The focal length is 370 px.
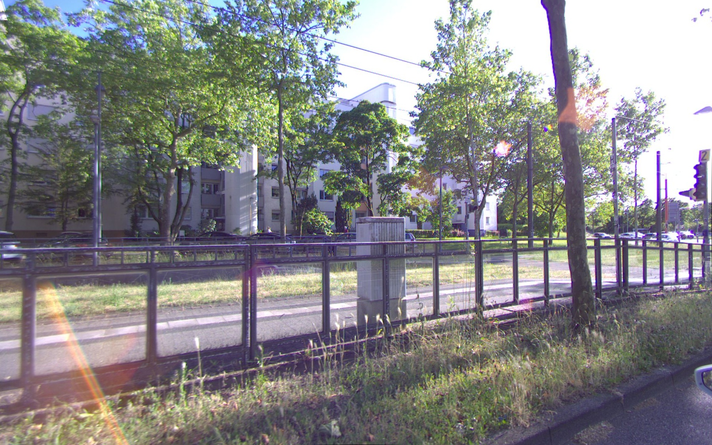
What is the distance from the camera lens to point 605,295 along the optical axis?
5.92 metres

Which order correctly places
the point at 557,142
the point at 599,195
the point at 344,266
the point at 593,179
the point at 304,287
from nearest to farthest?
1. the point at 557,142
2. the point at 304,287
3. the point at 344,266
4. the point at 593,179
5. the point at 599,195

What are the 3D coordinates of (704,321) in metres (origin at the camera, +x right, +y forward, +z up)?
(4.72, 4.99, -1.26)

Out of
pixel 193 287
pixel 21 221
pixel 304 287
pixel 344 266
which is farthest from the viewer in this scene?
pixel 21 221

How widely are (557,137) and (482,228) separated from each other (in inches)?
2759

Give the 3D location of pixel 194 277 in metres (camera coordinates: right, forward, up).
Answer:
(-4.77, 10.62, -1.45)

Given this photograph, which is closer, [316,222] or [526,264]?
[526,264]

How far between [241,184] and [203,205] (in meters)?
5.83

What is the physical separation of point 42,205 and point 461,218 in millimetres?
54977

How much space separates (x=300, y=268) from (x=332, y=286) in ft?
12.4

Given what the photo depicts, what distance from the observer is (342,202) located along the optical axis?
42.3 metres

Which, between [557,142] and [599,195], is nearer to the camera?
[557,142]

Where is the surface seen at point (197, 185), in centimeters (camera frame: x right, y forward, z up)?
(-1762, 3989, 413)

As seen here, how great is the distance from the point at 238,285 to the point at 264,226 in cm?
3693

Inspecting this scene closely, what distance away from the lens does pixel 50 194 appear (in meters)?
28.5

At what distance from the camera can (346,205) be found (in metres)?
47.0

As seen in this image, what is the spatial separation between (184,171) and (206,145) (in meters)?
7.99

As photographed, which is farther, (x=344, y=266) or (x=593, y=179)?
(x=593, y=179)

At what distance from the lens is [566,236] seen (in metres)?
4.59

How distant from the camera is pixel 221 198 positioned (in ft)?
135

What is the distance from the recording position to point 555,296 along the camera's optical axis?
581cm

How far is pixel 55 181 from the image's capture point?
32.8m

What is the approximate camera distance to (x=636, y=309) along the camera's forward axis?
5.60m
